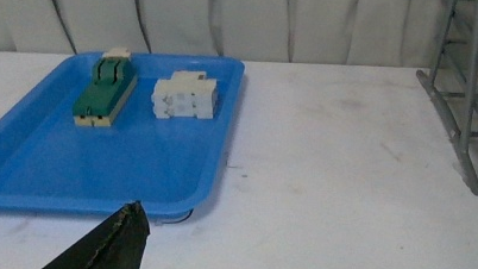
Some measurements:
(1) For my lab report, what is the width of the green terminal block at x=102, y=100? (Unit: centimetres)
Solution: 5.2
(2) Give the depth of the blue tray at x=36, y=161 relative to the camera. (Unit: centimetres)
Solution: 53.2
